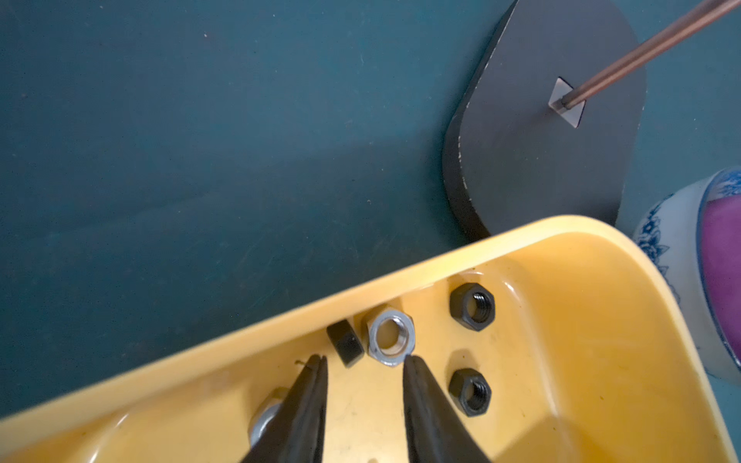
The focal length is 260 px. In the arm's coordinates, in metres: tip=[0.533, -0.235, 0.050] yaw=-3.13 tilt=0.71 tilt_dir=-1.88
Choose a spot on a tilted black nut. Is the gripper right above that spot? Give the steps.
Tilted black nut: at (344, 342)
Spot straight below the gripper: (351, 352)
Error right in the image ≈ -0.004 m
Error up in the image ≈ 0.004 m
Image right, in the arm's axes = (cos(yaw), sin(yaw)) = (cos(-3.13), sin(-3.13)) = (-1.000, -0.012)
Image up, in the arm's axes = (-sin(yaw), cos(yaw)) = (0.012, -1.000)
Move = error right * image right + error up * image up = -0.004 * (-1.000, -0.012) + 0.004 * (0.012, -1.000) = (0.004, -0.004) m
Target = tip + move = (0.533, -0.235) + (0.004, -0.004) = (0.537, -0.239) m
Length of the move = sqrt(0.004^2 + (-0.004)^2) = 0.006 m
Lined up (within 0.02 m)? 0.006 < 0.02, so yes
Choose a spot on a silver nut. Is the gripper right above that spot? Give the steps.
Silver nut: at (391, 335)
Spot straight below the gripper: (351, 352)
Error right in the image ≈ 0.021 m
Error up in the image ≈ 0.005 m
Image right, in the arm's axes = (cos(yaw), sin(yaw)) = (cos(-3.13), sin(-3.13)) = (-1.000, -0.012)
Image up, in the arm's axes = (-sin(yaw), cos(yaw)) = (0.012, -1.000)
Move = error right * image right + error up * image up = 0.021 * (-1.000, -0.012) + 0.005 * (0.012, -1.000) = (-0.021, -0.005) m
Target = tip + move = (0.533, -0.235) + (-0.021, -0.005) = (0.512, -0.240) m
Length of the move = sqrt((-0.021)^2 + (-0.005)^2) = 0.022 m
Lined up (within 0.02 m)? 0.022 >= 0.02, so no
